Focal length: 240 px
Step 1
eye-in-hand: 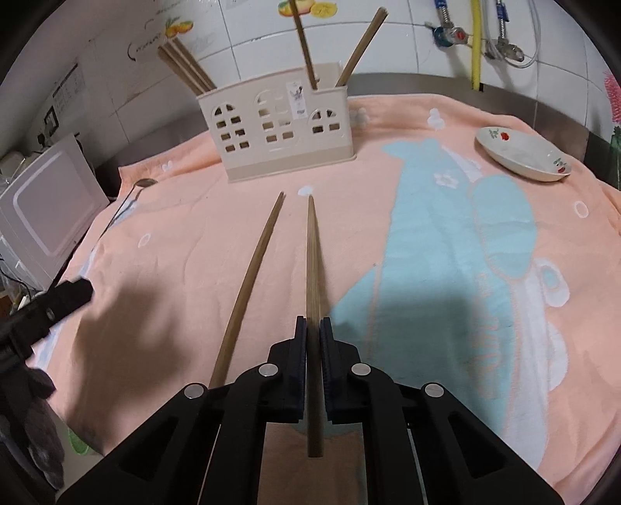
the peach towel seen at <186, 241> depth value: 24.8 cm
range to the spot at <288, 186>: 28.5 cm
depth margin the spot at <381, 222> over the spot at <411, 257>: 3.4 cm
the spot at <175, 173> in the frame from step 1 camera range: 40.9 cm
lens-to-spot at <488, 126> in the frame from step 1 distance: 29.6 cm
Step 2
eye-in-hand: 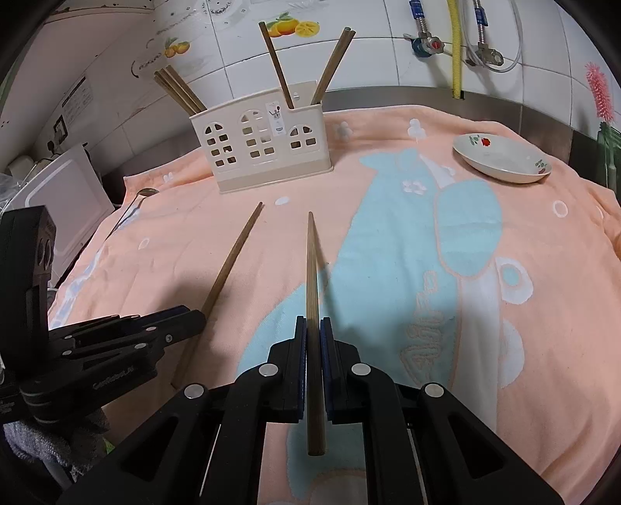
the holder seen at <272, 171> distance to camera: 33.8 cm
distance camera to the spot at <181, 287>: 22.1 cm
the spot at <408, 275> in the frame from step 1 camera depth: 16.5 cm
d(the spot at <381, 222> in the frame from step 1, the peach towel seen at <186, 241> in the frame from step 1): 21.0 cm
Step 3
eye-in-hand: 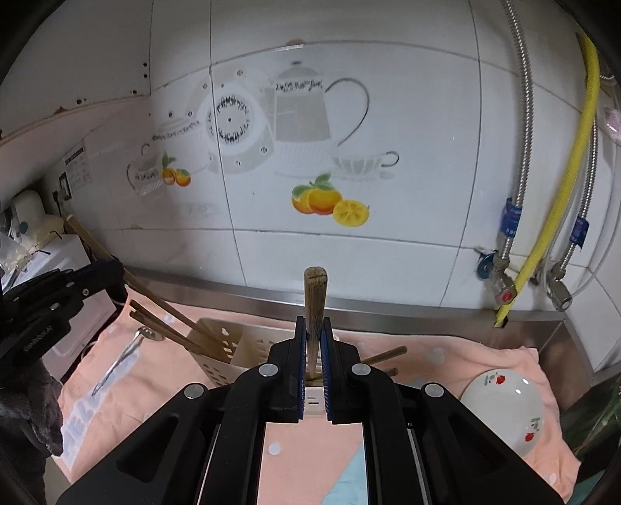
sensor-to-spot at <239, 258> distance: 37.8 cm
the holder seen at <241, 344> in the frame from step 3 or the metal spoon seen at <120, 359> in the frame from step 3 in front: the holder
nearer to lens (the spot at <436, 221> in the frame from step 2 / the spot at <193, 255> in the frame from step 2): the spot at <436, 221> in the frame from step 2
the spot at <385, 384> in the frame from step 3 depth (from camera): 6.4 cm
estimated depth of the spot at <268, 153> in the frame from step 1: 29.4 cm
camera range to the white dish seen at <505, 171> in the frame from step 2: 22.3 cm
